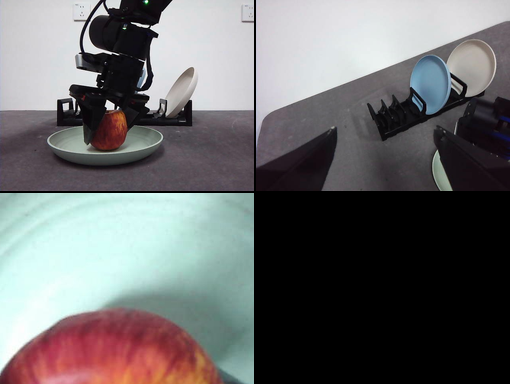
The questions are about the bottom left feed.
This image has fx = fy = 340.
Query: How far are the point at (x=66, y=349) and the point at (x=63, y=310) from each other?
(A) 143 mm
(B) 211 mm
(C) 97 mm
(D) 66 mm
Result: (D) 66 mm
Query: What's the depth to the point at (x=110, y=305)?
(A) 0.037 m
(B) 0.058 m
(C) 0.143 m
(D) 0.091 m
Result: (C) 0.143 m
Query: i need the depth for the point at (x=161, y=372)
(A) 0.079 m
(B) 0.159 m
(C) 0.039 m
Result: (A) 0.079 m
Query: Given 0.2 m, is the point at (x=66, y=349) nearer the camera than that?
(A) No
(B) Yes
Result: (B) Yes
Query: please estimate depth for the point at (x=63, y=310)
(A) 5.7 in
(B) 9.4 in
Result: (A) 5.7 in
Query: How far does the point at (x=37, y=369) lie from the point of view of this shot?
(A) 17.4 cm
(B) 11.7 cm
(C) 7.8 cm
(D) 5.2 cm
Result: (C) 7.8 cm
